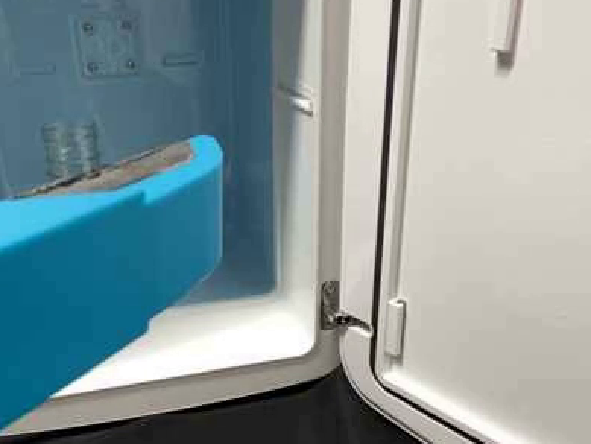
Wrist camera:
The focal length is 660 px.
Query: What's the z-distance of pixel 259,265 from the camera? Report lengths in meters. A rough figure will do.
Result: 0.53 meters.
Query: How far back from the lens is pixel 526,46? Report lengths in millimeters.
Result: 288 millimeters.
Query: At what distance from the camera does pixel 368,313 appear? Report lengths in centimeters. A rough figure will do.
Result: 39 centimeters.
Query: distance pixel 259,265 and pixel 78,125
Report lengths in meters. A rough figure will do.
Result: 0.18 meters.
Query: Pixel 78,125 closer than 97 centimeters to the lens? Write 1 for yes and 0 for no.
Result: 1
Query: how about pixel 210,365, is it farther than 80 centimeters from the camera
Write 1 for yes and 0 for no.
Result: 0
